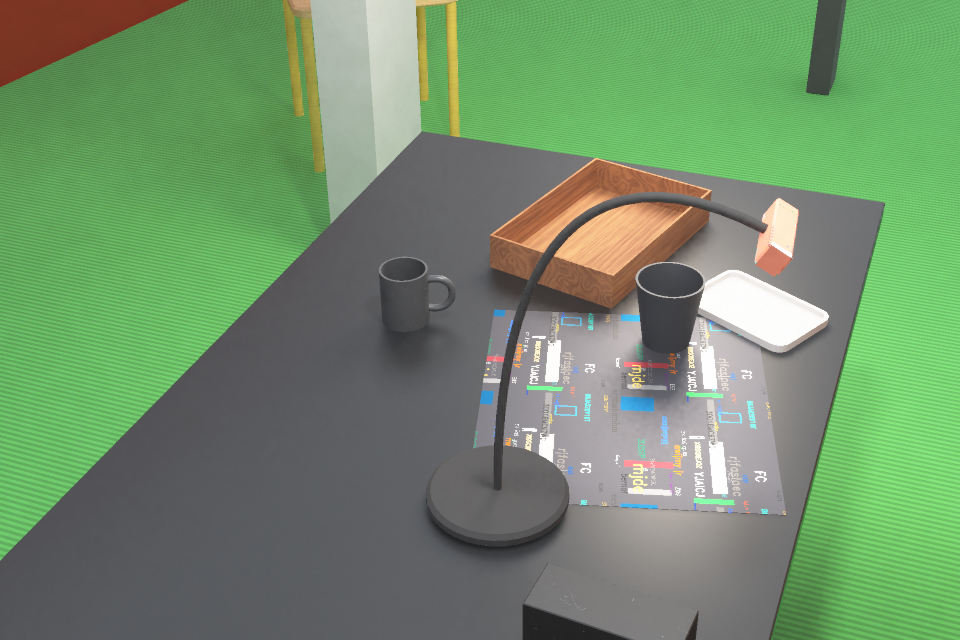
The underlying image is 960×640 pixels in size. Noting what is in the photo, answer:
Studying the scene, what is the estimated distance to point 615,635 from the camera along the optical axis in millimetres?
1186

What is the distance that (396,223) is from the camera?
1980mm

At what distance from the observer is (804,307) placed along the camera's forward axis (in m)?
1.75

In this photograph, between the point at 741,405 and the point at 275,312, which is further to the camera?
the point at 275,312

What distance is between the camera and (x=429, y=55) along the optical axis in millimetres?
4179

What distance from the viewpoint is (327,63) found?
2.79m

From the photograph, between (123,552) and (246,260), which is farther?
(246,260)

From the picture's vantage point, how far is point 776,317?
1738 mm

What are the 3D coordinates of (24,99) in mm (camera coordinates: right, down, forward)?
(-1392, -674, 3934)

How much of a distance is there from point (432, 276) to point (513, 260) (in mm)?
166

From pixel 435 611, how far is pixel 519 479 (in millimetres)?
203

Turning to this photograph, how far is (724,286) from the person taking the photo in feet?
5.93

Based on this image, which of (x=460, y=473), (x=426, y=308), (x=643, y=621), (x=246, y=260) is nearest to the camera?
(x=643, y=621)

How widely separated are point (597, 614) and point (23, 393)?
71.07 inches

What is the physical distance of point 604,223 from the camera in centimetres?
196.3

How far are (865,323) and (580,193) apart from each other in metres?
1.08

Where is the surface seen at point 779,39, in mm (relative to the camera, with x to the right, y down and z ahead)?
(988, -926, 4248)
